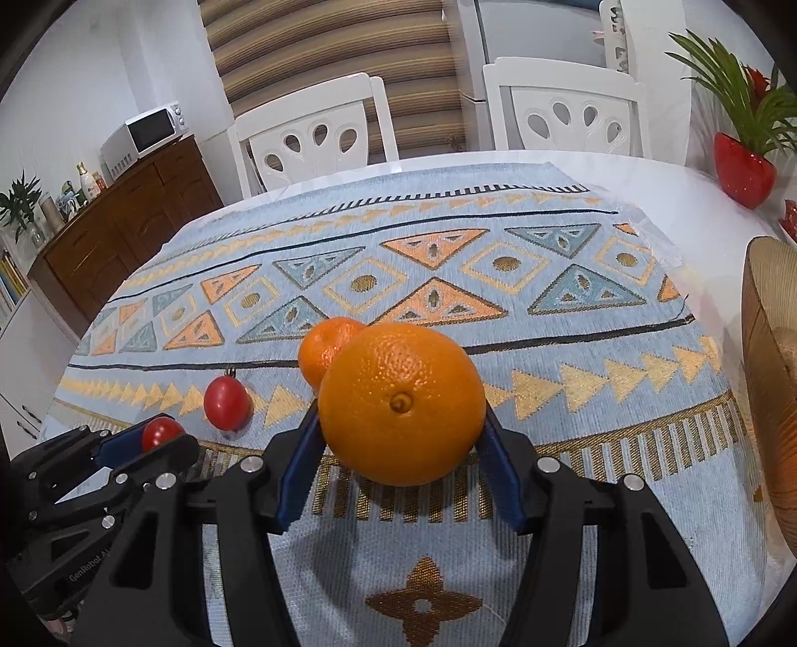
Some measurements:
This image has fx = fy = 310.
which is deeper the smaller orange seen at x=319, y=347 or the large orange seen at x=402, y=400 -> The smaller orange lies farther out.
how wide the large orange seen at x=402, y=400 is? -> It's about 57 millimeters across.
